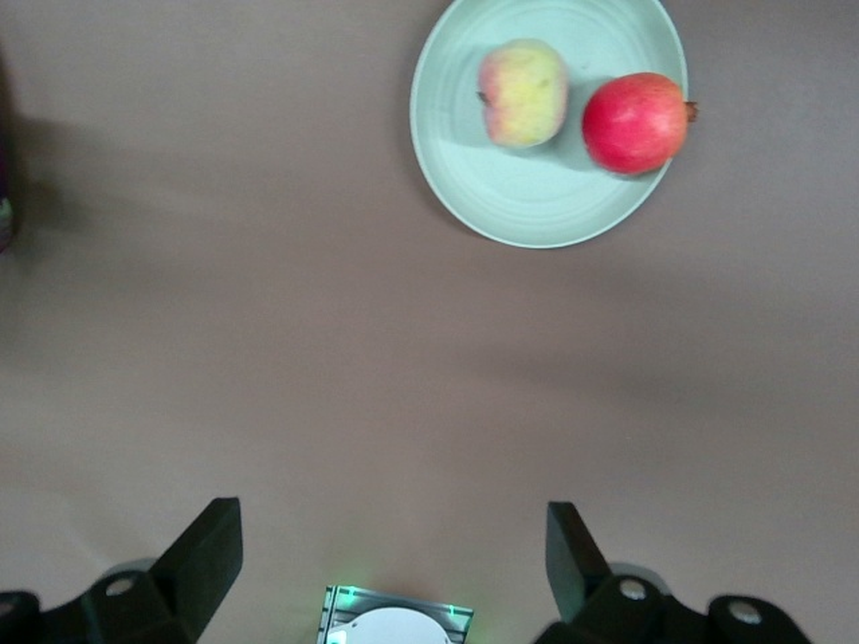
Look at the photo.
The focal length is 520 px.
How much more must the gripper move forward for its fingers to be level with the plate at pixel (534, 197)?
325 millimeters
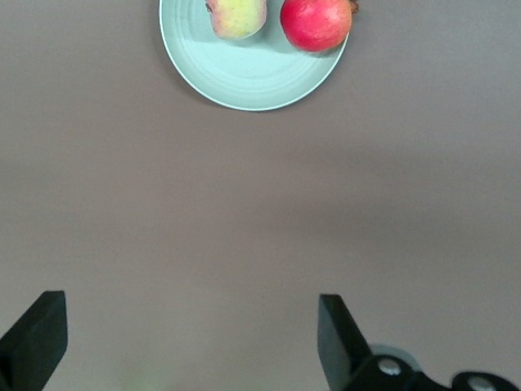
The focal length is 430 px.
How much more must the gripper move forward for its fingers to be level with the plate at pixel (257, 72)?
388 millimeters
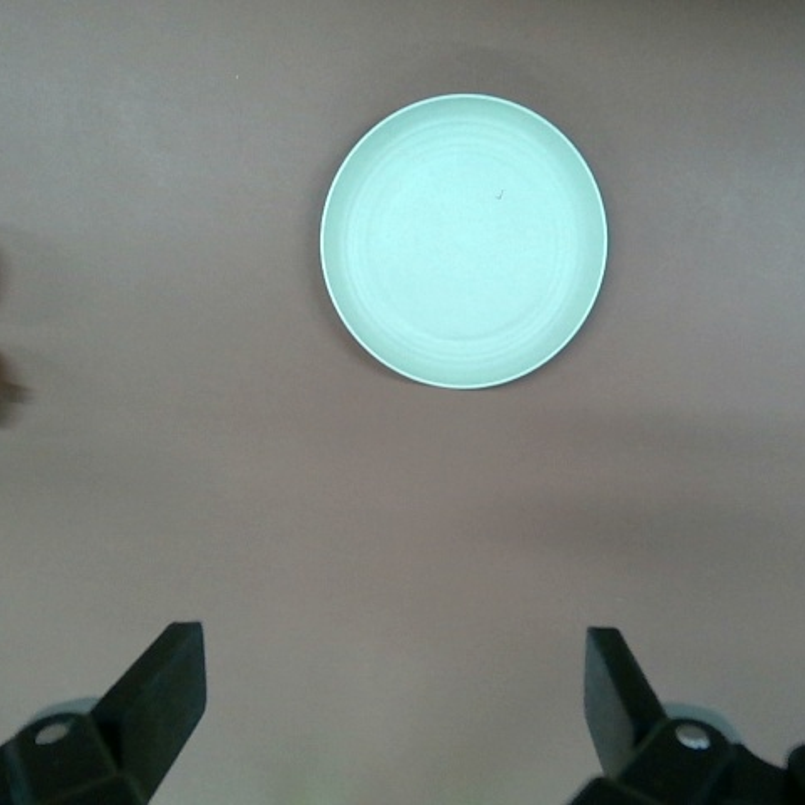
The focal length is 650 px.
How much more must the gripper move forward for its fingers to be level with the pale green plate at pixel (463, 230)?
382 millimeters
